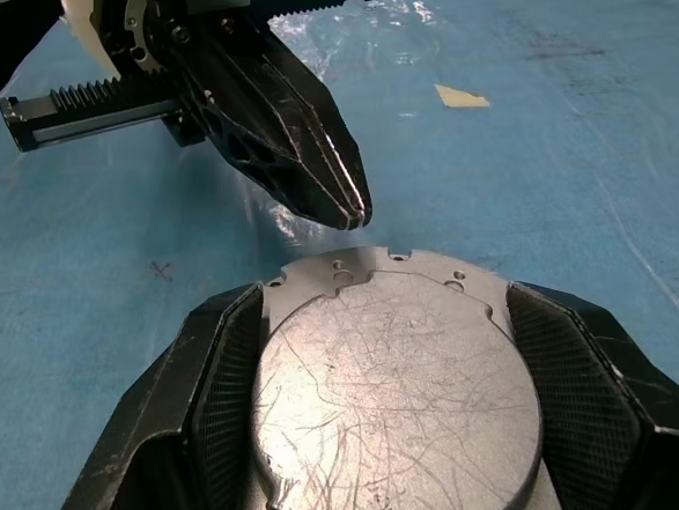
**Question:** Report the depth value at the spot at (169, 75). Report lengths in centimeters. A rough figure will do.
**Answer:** 13cm.

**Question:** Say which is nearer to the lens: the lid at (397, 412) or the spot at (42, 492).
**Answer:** The lid at (397, 412).

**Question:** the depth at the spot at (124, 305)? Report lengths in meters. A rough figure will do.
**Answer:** 0.16m.

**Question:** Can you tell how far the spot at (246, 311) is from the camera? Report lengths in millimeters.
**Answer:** 91mm.

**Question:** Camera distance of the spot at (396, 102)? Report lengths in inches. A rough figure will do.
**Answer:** 10in.

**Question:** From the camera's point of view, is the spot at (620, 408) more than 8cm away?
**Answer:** No.

